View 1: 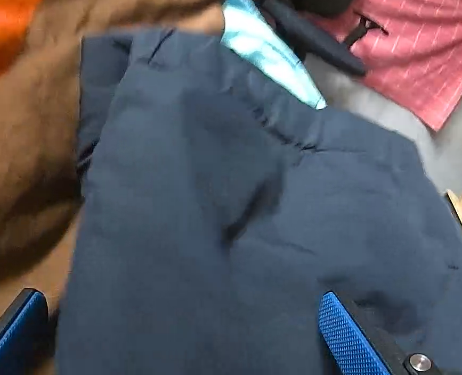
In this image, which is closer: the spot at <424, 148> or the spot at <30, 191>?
The spot at <30, 191>.
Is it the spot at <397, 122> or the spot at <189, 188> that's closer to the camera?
The spot at <189, 188>.
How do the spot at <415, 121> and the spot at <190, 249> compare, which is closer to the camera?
The spot at <190, 249>.
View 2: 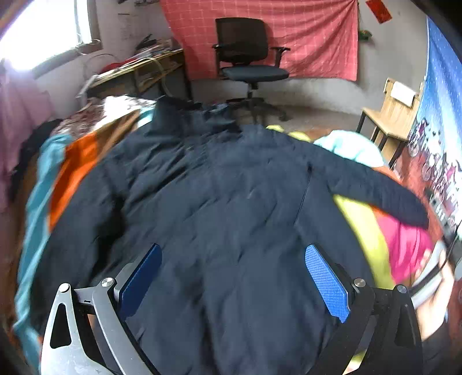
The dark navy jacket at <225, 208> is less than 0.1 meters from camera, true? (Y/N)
N.
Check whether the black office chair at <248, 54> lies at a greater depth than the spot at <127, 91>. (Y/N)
Y.
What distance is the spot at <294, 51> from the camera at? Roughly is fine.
1.20 meters.
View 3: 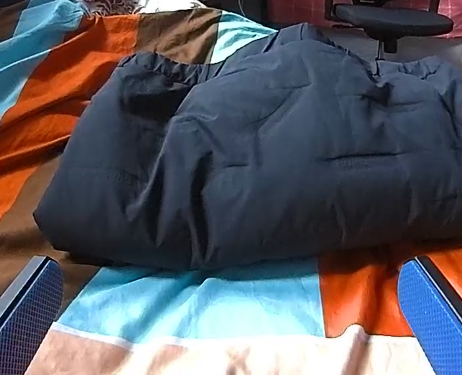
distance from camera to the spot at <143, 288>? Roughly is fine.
0.31 meters.
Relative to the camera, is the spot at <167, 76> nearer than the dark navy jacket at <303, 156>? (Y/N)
N.
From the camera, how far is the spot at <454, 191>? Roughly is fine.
0.30 meters.
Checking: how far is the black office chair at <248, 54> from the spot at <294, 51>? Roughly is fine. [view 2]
0.48 meters.
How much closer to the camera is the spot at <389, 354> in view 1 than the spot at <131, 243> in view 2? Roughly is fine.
0.24 meters.
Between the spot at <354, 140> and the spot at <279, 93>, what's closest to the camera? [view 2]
The spot at <354, 140>.
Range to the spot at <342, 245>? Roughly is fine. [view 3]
0.32 meters.
